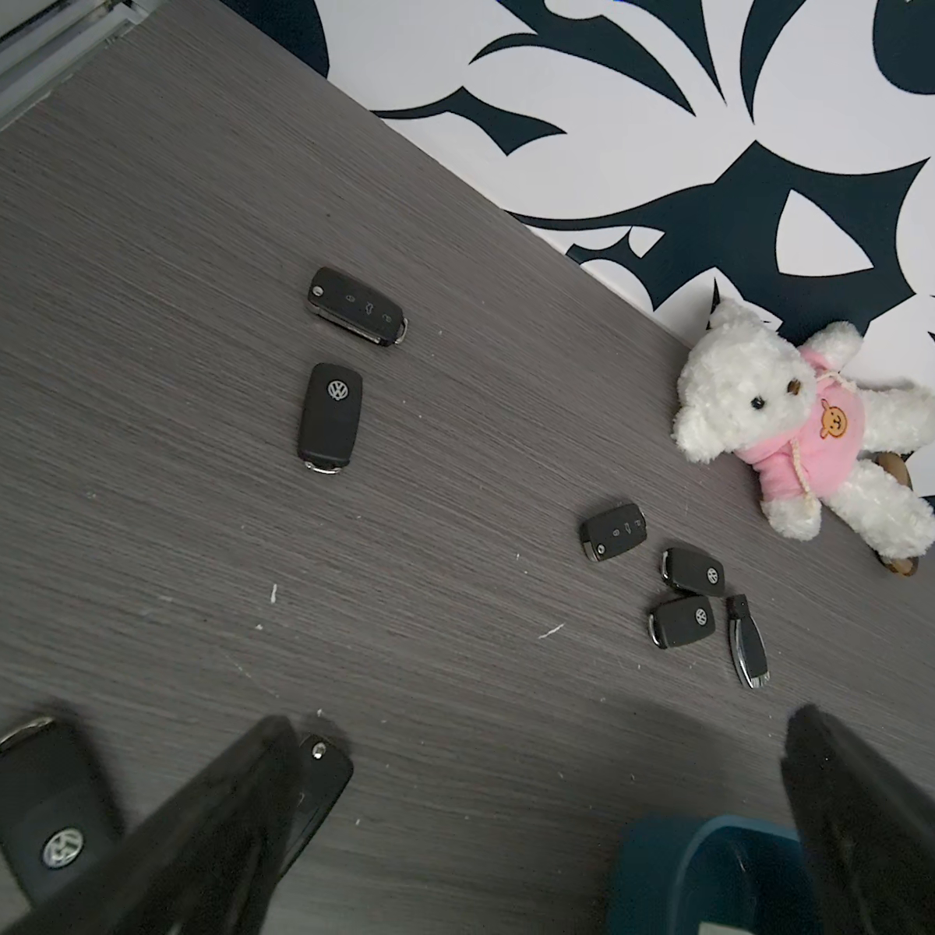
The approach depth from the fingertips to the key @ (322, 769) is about 11.1 cm.
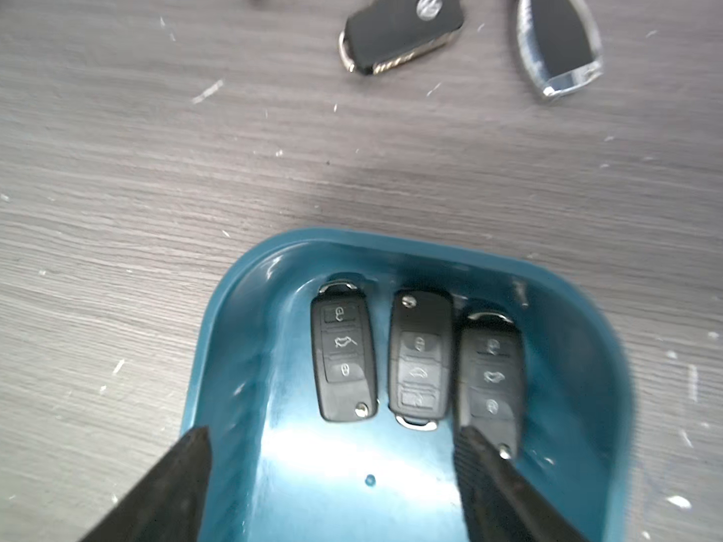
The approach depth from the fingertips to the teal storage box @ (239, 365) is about 6.3 cm.
